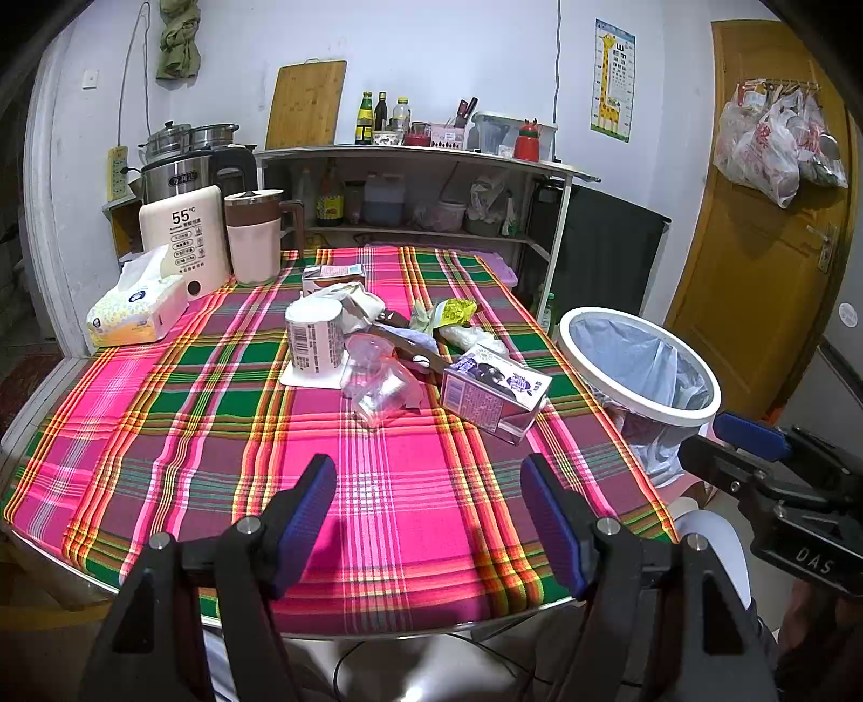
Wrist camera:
[INFO] the white paper cup at column 313, row 318 z distance from camera (cm): 24
[INFO] grip width for the white paper cup at column 313, row 318 (cm): 4
[INFO] the white paper cup at column 313, row 318 length estimate (cm): 7
[INFO] farther from lens, the tissue pack at column 163, row 301 or the white-rimmed bin at column 651, row 383: white-rimmed bin
